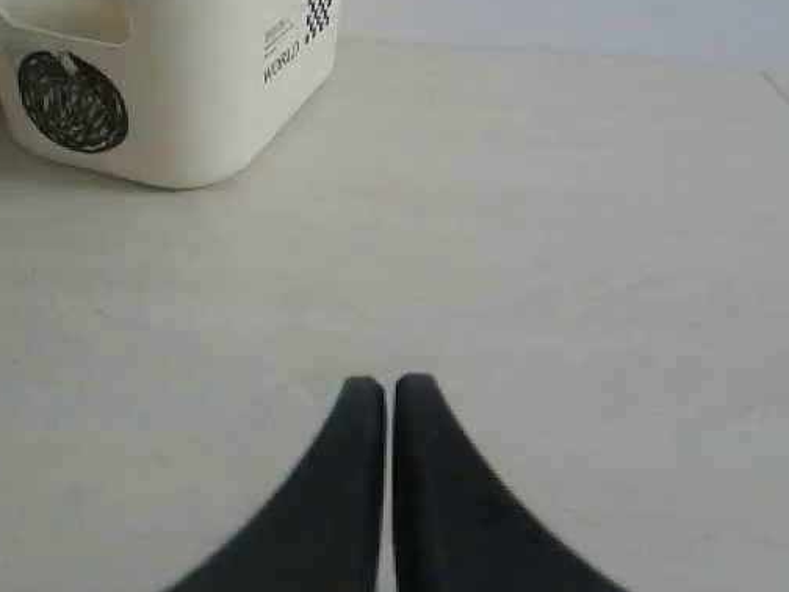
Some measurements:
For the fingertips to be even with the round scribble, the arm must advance 13 in.
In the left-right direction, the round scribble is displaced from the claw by 7 in left.
